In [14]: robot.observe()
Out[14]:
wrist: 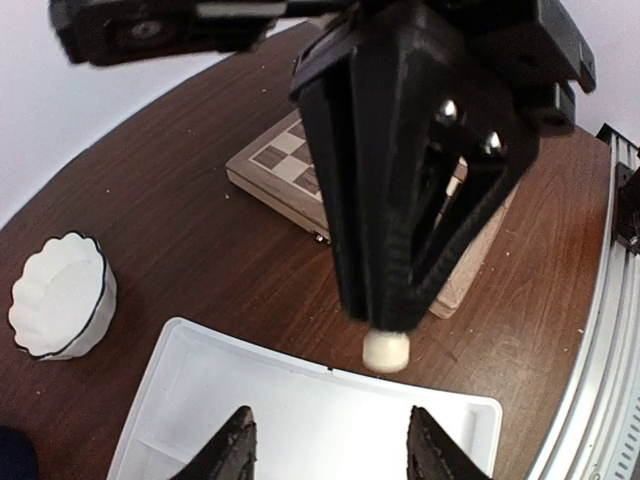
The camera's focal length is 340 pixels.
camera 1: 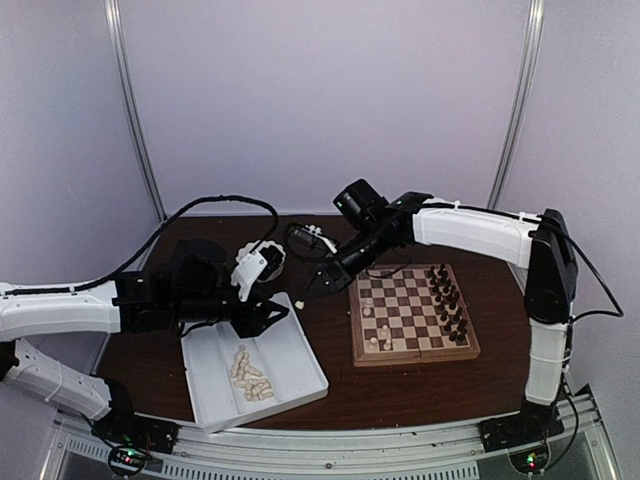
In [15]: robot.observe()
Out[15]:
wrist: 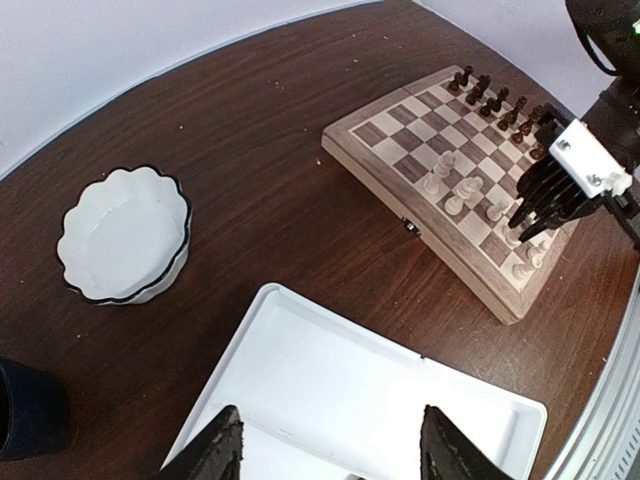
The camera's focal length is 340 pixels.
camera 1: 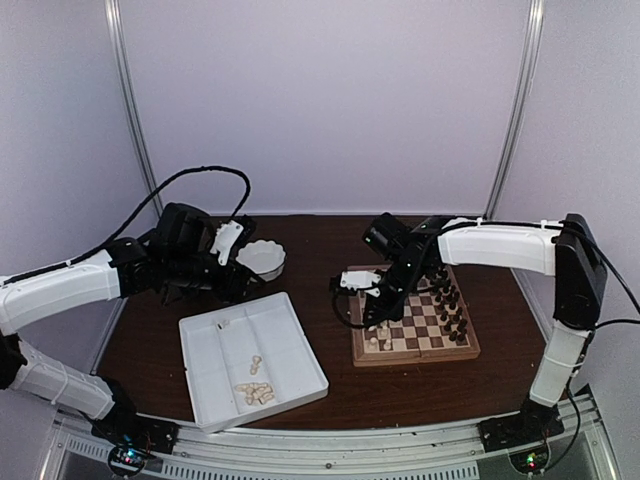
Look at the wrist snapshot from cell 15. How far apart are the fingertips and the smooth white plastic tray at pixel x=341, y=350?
roughly 19 centimeters
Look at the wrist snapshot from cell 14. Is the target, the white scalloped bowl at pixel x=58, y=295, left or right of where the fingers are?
left
